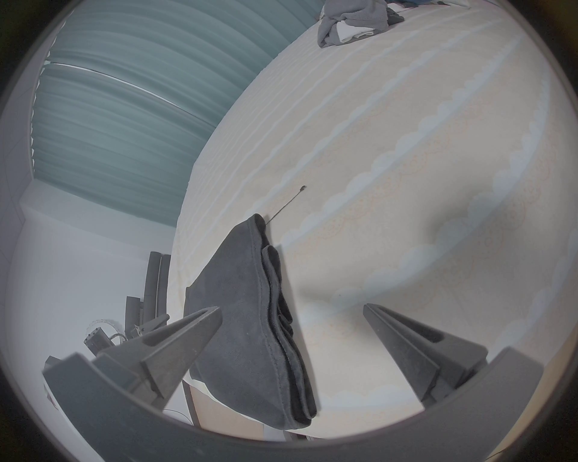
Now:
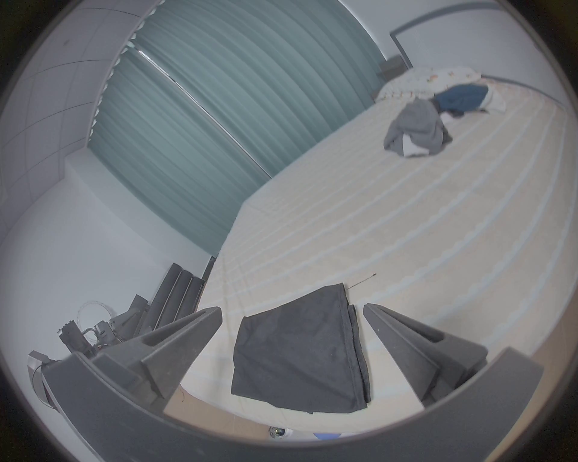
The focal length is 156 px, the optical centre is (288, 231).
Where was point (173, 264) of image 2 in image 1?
[151, 253]
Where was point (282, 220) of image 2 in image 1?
[216, 165]
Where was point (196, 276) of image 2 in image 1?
hidden
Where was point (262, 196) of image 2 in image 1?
[206, 150]
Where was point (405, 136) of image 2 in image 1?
[340, 22]
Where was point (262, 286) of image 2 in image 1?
[199, 246]
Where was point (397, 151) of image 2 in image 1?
[334, 42]
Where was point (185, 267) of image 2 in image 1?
[163, 251]
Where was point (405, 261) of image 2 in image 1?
[350, 153]
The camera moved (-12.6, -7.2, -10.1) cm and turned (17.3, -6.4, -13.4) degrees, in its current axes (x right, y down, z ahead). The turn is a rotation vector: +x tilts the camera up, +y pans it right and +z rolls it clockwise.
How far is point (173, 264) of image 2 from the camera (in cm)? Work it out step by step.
Match in image 1: (151, 253)
Lens distortion: too large to triangulate
Depth: about 187.3 cm
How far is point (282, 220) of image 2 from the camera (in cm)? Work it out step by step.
Match in image 1: (216, 165)
Lens distortion: too large to triangulate
Depth: about 67.2 cm
